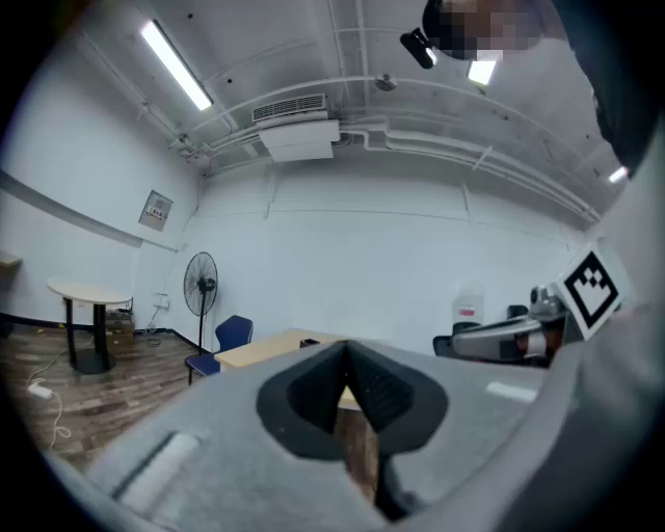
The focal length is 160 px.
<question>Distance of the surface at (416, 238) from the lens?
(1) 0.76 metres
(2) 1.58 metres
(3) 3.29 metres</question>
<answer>2</answer>
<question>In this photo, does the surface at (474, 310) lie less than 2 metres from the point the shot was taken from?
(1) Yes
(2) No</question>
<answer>1</answer>
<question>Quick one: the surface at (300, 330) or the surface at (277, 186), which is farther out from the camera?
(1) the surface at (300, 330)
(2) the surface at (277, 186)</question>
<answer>2</answer>
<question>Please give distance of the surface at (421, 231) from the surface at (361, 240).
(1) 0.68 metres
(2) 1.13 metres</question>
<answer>1</answer>
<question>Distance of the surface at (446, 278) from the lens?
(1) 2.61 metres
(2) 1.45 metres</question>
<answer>2</answer>
